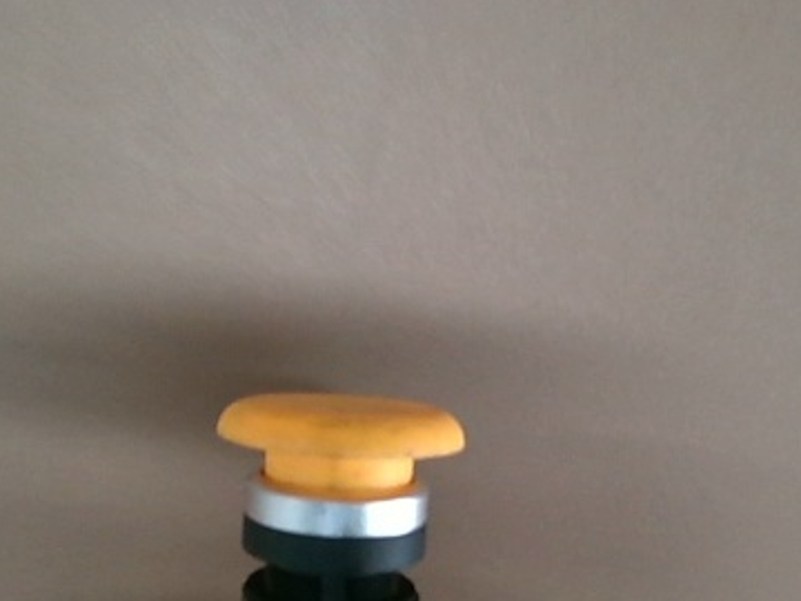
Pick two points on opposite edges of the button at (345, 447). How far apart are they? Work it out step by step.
True span ~ 3.8 cm
Opposite edges: (236, 443), (451, 452)
Span in the image = sqrt((451 - 236)**2 + (452 - 443)**2) = 215 px
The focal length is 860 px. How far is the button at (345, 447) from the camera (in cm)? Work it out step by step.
Depth = focal length * true span / span in the image = 860 * 3.8 / 215 = 15.2 cm
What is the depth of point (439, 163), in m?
0.20
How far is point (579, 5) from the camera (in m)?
0.20
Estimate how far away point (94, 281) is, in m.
0.20
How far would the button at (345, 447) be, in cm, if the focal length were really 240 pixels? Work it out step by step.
Depth = focal length * true span / span in the image = 240 * 3.8 / 215 = 4.2 cm
